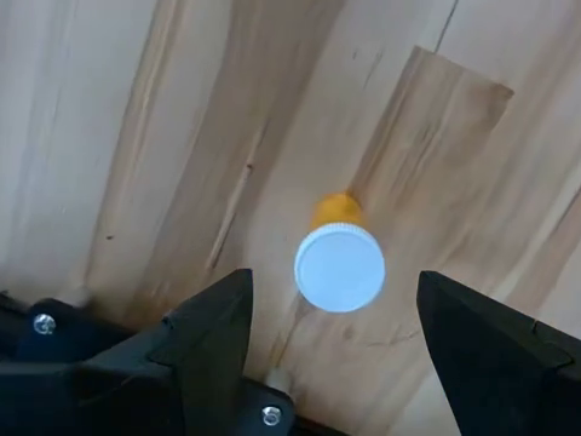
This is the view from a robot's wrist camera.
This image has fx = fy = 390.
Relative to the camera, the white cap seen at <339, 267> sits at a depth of 130 millimeters.
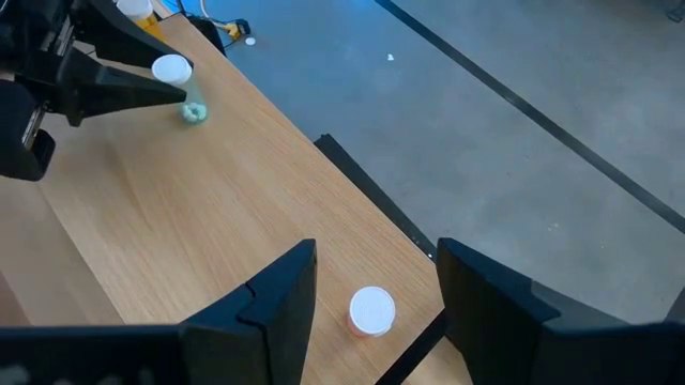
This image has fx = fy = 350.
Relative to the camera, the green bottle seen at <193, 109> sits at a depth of 299 millimeters.
